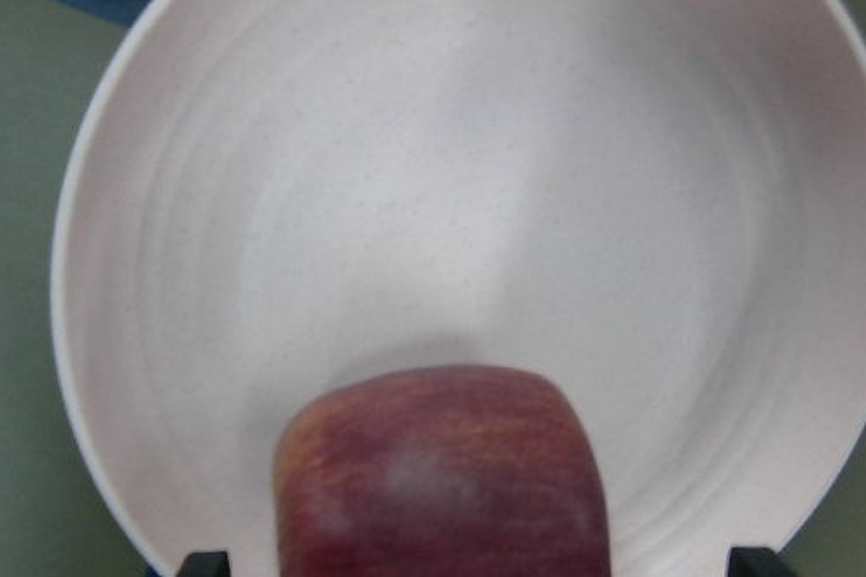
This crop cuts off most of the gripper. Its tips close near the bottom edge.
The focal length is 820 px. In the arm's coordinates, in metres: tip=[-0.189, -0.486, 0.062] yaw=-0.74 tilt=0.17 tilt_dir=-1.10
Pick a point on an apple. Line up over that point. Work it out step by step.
Apple: pixel (439, 495)
Spot straight below the gripper: (475, 573)
Error right in the image ≈ -0.007 m
Error up in the image ≈ 0.018 m
Image right, in the arm's axes = (cos(yaw), sin(yaw)) = (cos(-0.74), sin(-0.74)) = (0.738, -0.674)
Image up, in the arm's axes = (-sin(yaw), cos(yaw)) = (0.674, 0.738)
Move = error right * image right + error up * image up = -0.007 * (0.738, -0.674) + 0.018 * (0.674, 0.738) = (0.007, 0.018) m
New position = tip + move = (-0.189, -0.486) + (0.007, 0.018) = (-0.182, -0.468) m
Length of the move = sqrt(0.007^2 + 0.018^2) = 0.019 m
Lined up already (within 0.02 m)? 0.019 < 0.02, so yes
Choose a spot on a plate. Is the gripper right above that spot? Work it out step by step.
Plate: pixel (606, 175)
Spot straight below the gripper: (475, 573)
Error right in the image ≈ 0.046 m
Error up in the image ≈ 0.073 m
Image right, in the arm's axes = (cos(yaw), sin(yaw)) = (cos(-0.74), sin(-0.74)) = (0.738, -0.674)
Image up, in the arm's axes = (-sin(yaw), cos(yaw)) = (0.674, 0.738)
Move = error right * image right + error up * image up = 0.046 * (0.738, -0.674) + 0.073 * (0.674, 0.738) = (0.083, 0.023) m
New position = tip + move = (-0.189, -0.486) + (0.083, 0.023) = (-0.106, -0.463) m
Length of the move = sqrt(0.083^2 + 0.023^2) = 0.086 m
Lined up (within 0.02 m)? 0.086 >= 0.02, so no
